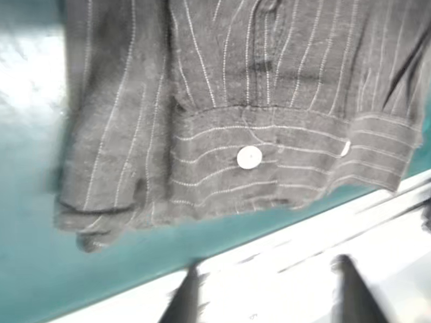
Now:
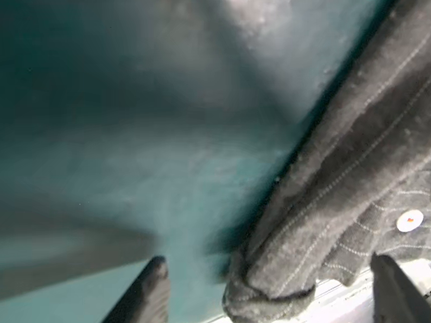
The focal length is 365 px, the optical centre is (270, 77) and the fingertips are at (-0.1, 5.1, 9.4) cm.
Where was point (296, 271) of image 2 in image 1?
[91, 186]
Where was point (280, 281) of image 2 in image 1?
[82, 195]
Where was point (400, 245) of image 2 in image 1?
[252, 182]
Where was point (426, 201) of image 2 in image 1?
[246, 133]
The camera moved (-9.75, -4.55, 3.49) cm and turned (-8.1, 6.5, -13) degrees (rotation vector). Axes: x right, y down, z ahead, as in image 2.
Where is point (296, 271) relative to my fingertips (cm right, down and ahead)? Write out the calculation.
Same point in image 1: (91, 186)
Lens distortion: small
Corrected for the turn = (91, 186) rotated by (8.1, -6.5, 13) degrees = (26, 88)
Parallax in x = 26 - 296 = -270 px
Pixels from centre = 26 - 270 = -244 px
Depth = (focal length * move right - pixels from centre * move ahead) / parallax = (365 * (-9.75) - (-244) * 3.49) / (-270) = (-3558.75 - (-851.56)) / (-270) = -2707.19 / (-270) = 10.0 cm
Right of the camera: about 0.7 cm
Down from the camera: about 5.0 cm
Offset = (right, down, depth) - fingertips = (0.7, 5.0, 10.0) - (-0.1, 5.1, 9.4) = (0.8, -0.1, 0.6) cm
Is that point where the fingertips would close? maybe
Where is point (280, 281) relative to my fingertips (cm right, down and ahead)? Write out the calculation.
Same point in image 1: (82, 195)
Lens distortion: small
Corrected for the turn = (82, 195) rotated by (8.1, -6.5, 13) degrees = (15, 95)
Parallax in x = 15 - 280 = -265 px
Pixels from centre = 15 - 270 = -255 px
Depth = (focal length * move right - pixels from centre * move ahead) / parallax = (365 * (-9.75) - (-255) * 3.49) / (-265) = (-3558.75 - (-889.95)) / (-265) = -2668.8 / (-265) = 10.1 cm
Right of the camera: about 0.3 cm
Down from the camera: about 5.3 cm
Offset = (right, down, depth) - fingertips = (0.3, 5.3, 10.1) - (-0.1, 5.1, 9.4) = (0.4, 0.2, 0.7) cm
Is that point where the fingertips would close? maybe
